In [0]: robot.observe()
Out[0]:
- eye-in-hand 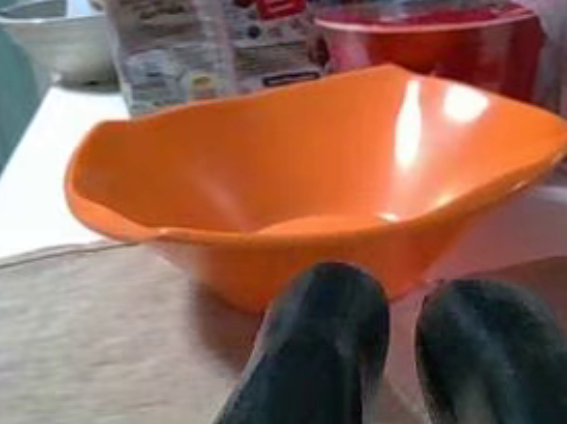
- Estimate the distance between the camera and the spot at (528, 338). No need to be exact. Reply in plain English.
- Roughly 8 cm from the viewpoint.
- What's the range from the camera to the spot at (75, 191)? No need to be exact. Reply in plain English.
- Maybe 32 cm.
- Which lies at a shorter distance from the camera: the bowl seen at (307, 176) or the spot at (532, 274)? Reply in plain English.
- Looks like the spot at (532, 274).
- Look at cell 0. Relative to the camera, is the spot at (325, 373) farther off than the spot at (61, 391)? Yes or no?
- No
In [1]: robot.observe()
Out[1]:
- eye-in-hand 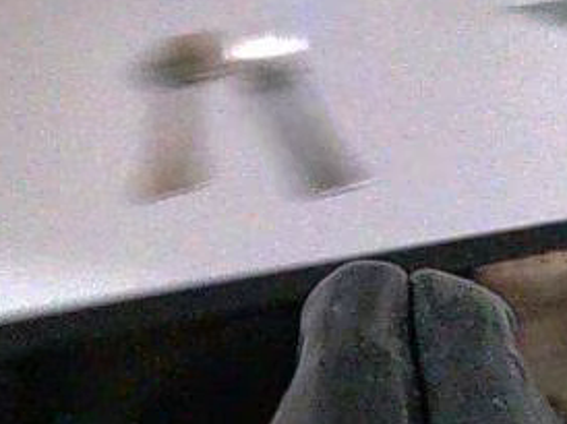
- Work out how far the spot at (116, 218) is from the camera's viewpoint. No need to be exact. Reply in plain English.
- The camera is 36 cm from the spot at (116, 218).
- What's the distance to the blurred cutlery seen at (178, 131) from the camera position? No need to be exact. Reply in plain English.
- The depth is 43 cm.
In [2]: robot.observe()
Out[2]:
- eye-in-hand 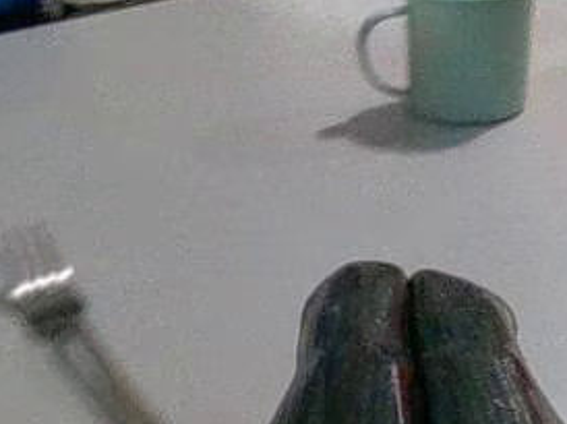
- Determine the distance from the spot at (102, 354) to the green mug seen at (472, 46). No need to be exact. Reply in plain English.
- approx 30 cm
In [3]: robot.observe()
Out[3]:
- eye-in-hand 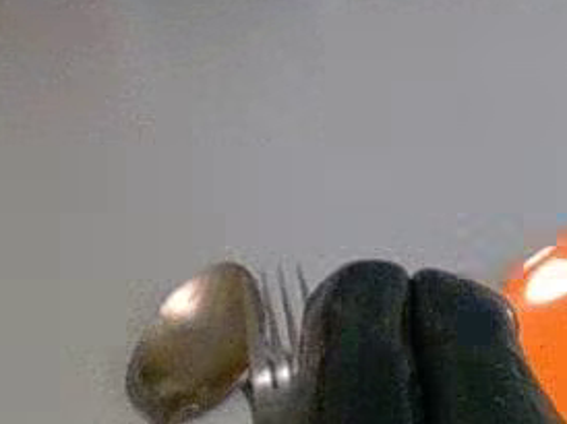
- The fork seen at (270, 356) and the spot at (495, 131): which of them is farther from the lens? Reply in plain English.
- The spot at (495, 131) is deeper.
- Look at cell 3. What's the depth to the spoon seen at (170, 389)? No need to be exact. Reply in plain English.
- Maybe 27 cm.
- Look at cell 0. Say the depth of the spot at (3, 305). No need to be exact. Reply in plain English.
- Around 36 cm.
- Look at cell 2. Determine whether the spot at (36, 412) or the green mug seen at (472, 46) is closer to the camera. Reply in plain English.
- The spot at (36, 412) is closer to the camera.
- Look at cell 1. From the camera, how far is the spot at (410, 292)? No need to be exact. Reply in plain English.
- About 9 cm from the camera.
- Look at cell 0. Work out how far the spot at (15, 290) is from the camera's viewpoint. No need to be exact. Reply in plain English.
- It's about 37 cm away.
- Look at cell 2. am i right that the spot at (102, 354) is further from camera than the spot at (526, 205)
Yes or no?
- No
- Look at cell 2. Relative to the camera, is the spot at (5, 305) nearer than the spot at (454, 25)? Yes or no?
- Yes
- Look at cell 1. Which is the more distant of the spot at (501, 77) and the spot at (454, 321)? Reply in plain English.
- The spot at (501, 77) lies farther out.
